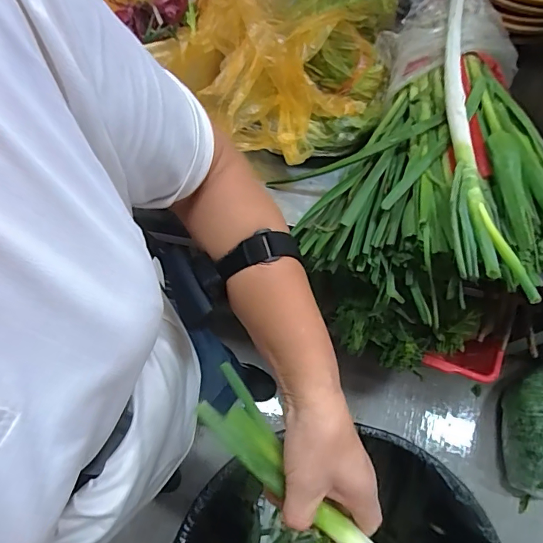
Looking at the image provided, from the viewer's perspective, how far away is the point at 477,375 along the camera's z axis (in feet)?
3.707

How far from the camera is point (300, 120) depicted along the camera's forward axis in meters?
0.666

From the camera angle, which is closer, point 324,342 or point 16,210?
point 16,210

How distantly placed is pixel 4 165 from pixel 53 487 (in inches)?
6.46

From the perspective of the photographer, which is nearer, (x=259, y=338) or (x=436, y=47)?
(x=259, y=338)

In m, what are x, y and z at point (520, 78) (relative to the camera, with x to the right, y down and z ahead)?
(0.451, -0.349, 0.859)

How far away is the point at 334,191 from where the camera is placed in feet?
2.204

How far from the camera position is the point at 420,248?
23.23 inches

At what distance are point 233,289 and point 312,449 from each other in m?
0.141

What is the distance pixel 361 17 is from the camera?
0.671 metres

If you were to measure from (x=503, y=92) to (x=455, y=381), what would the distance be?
3.581 ft

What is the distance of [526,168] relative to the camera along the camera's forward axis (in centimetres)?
61.8

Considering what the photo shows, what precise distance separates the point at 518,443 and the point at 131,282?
1.416 m

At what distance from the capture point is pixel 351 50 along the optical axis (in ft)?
2.225

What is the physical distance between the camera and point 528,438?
1284mm

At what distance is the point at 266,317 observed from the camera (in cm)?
35.1

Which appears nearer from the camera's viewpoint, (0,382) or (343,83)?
(0,382)

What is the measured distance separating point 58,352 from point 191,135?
18.3cm

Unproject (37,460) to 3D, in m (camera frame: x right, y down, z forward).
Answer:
(-0.120, 0.097, 0.217)

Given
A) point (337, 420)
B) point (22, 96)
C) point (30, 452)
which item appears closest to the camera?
point (22, 96)

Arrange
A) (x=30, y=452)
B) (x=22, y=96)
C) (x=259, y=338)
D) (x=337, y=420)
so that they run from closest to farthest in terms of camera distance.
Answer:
(x=22, y=96) < (x=30, y=452) < (x=337, y=420) < (x=259, y=338)

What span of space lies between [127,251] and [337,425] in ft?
0.626

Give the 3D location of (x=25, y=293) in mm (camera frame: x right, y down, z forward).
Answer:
(-112, 10, 198)
